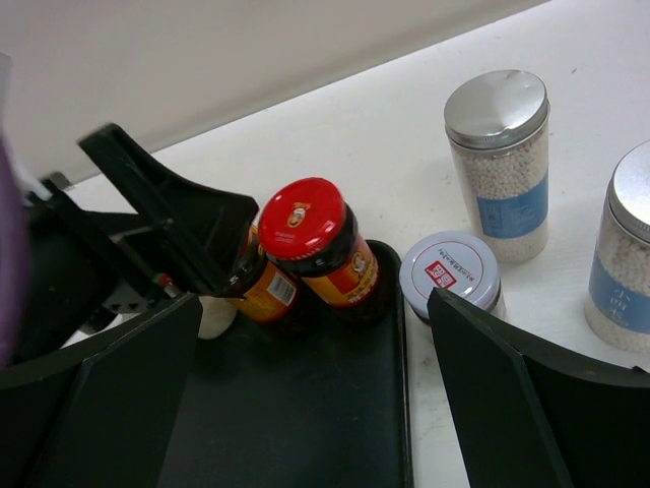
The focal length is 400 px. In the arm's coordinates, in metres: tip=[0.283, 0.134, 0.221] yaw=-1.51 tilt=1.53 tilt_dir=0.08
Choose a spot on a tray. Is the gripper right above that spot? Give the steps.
Tray: at (295, 427)
Where the gripper would land: (439, 422)
Gap right in the picture ~ -0.122 m
Gap up in the picture ~ 0.008 m
Picture right, in the arm's axes = (cos(yaw), sin(yaw)) = (cos(-1.51), sin(-1.51)) = (0.061, -0.998)
Picture up, in the arm's axes = (-sin(yaw), cos(yaw)) = (0.998, 0.061)
Move = gap right * picture right + gap up * picture up = -0.122 * (0.061, -0.998) + 0.008 * (0.998, 0.061) = (0.001, 0.122) m
Goal = tip + move = (0.283, 0.134) + (0.001, 0.122) = (0.284, 0.256) m
Length of the move = sqrt(0.001**2 + 0.122**2) = 0.122 m
Lined up (within 0.02 m)? 0.122 >= 0.02, so no
